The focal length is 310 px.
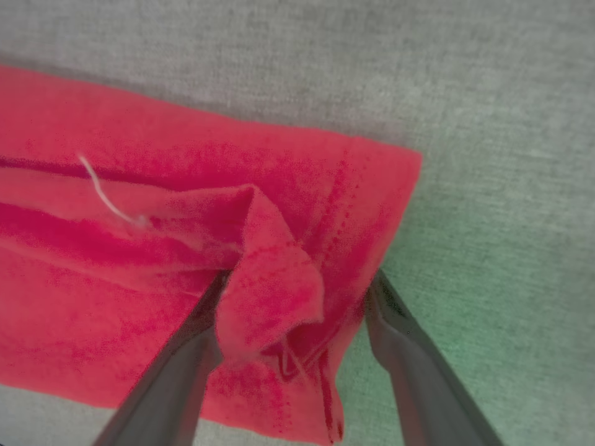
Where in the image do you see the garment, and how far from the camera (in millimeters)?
[51, 259], 101 millimeters

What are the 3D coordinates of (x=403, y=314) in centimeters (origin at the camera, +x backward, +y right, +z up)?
(-7.9, 2.7, -2.4)

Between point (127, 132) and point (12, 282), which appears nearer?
point (127, 132)

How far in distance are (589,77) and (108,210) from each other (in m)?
0.14

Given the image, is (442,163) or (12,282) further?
(12,282)

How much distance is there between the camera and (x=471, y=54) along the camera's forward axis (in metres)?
0.07

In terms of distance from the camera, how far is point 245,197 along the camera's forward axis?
0.09 m

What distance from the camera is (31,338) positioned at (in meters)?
0.12

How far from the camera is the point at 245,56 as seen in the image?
8.3 centimetres

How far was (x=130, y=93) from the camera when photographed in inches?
3.53

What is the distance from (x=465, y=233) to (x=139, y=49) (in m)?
0.11

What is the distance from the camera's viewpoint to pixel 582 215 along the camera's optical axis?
77mm

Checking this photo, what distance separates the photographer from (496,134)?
3.03 inches

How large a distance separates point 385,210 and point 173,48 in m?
0.08

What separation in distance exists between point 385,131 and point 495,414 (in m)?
0.09

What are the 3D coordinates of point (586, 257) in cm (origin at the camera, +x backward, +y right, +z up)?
(-7.9, 7.6, -0.9)

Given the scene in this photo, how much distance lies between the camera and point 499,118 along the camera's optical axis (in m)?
0.08
